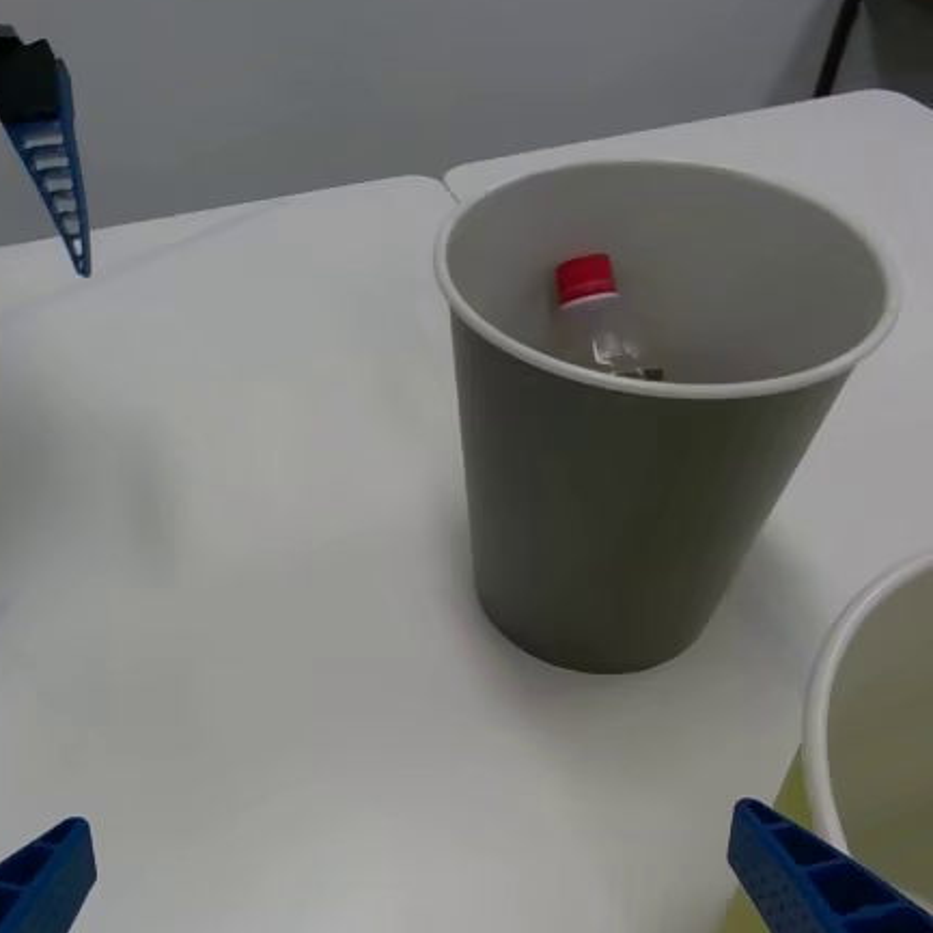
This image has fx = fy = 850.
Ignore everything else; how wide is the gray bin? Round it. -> 18 cm
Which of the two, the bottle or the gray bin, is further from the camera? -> the bottle
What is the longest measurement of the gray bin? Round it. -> 26 cm
